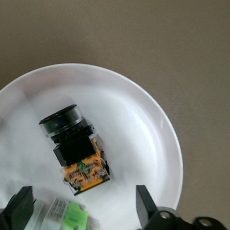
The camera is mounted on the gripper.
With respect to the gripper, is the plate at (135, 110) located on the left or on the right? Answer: right
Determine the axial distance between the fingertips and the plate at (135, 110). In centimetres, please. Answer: 1.1 centimetres
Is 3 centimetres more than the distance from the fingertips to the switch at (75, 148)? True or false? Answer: false
